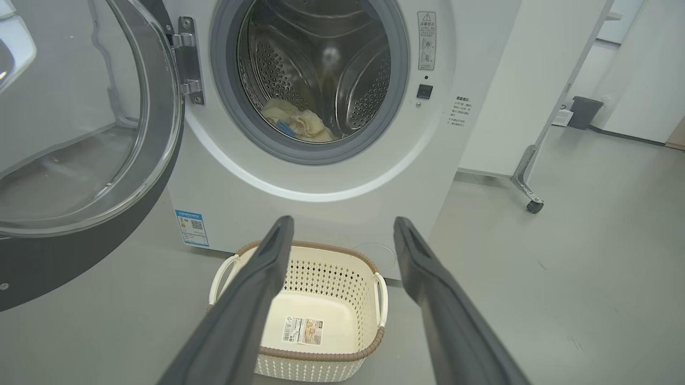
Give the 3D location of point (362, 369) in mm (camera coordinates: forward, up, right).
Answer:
(498, -353, 36)

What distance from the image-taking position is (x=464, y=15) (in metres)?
0.361

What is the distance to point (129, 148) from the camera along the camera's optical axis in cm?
35.4

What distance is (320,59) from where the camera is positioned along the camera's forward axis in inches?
29.48

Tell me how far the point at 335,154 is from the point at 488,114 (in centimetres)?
86.5

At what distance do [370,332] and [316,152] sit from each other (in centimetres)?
34.4

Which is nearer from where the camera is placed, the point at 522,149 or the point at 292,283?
the point at 292,283

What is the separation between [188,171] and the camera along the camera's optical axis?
0.530 m

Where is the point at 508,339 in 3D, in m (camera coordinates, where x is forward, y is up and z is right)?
(0.575, -0.345, 0.369)

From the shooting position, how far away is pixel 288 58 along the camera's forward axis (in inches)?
29.61

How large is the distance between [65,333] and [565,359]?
103.8 centimetres

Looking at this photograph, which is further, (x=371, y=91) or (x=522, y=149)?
(x=522, y=149)

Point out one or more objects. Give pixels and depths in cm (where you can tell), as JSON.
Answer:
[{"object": "black-rimmed door", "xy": [80, 122]}, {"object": "steel drum", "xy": [332, 69], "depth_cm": 76.1}]

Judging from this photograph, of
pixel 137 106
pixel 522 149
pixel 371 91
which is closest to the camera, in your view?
pixel 137 106

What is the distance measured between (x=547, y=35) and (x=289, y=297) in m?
1.187

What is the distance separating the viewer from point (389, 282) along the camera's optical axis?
2.222ft

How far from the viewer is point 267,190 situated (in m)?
0.540

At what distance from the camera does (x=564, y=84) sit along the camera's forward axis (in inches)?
38.54
